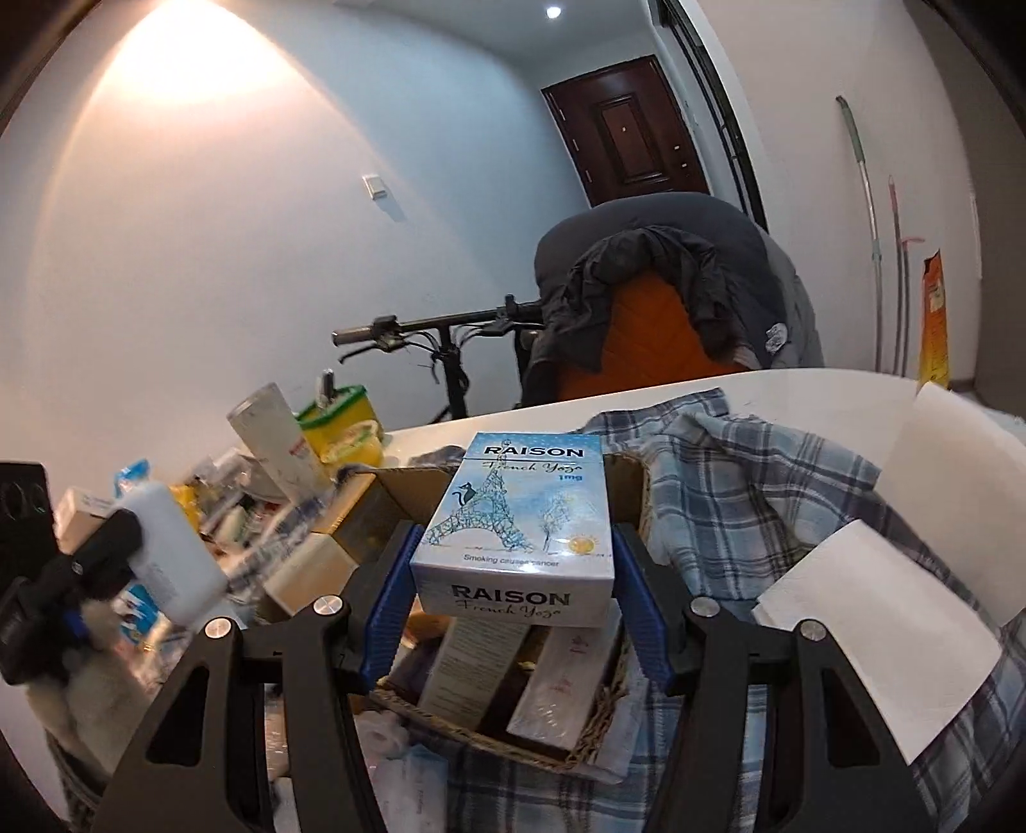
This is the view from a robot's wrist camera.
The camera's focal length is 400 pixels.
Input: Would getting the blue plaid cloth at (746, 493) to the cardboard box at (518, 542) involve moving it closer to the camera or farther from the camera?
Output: closer
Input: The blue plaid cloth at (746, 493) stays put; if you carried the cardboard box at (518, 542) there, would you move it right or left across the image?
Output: right
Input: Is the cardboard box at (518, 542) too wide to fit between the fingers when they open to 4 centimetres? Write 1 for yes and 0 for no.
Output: 1
